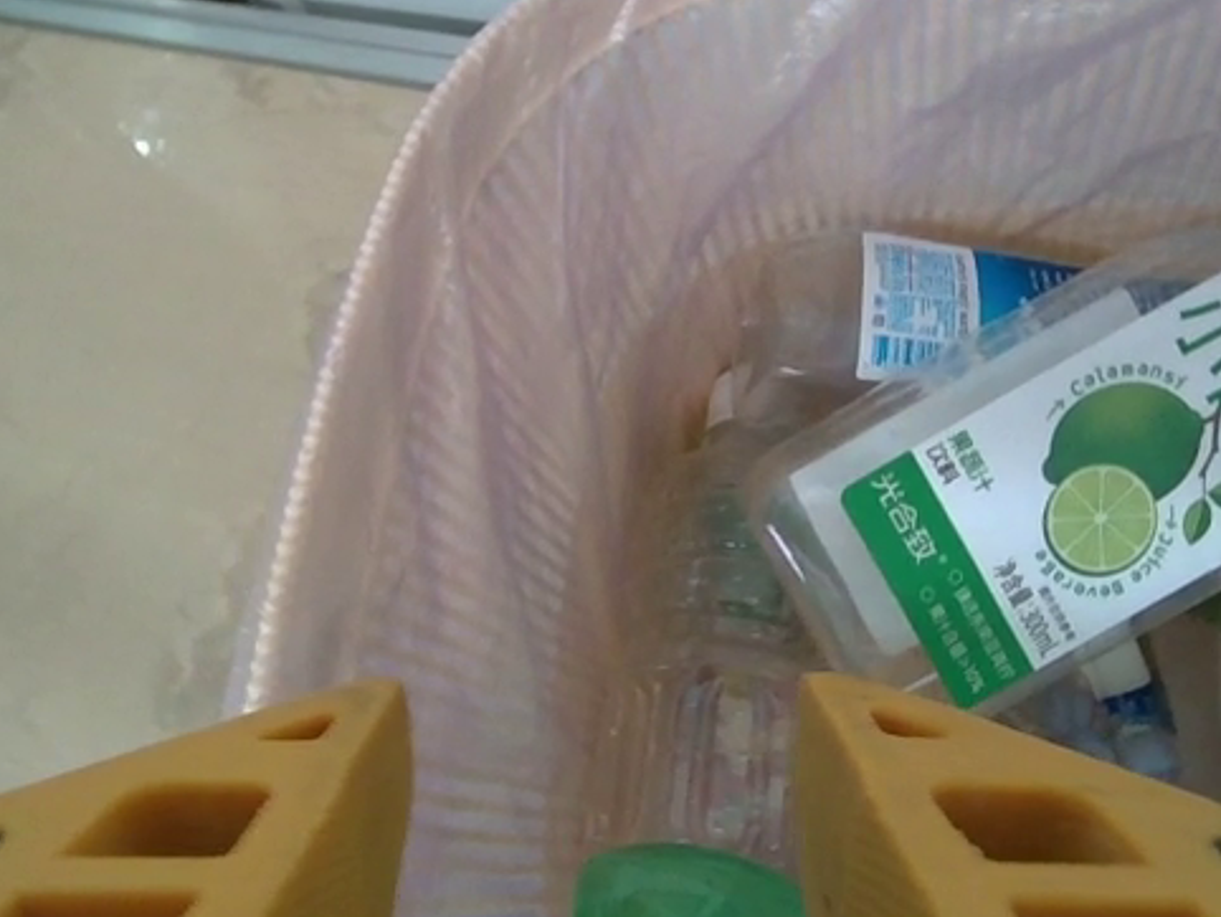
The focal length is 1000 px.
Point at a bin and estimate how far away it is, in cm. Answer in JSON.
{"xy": [1055, 39], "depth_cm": 20.6}
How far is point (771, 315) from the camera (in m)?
0.26
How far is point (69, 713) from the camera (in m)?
0.49
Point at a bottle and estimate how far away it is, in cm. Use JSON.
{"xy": [1186, 411], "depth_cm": 19.7}
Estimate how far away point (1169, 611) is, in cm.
20.2
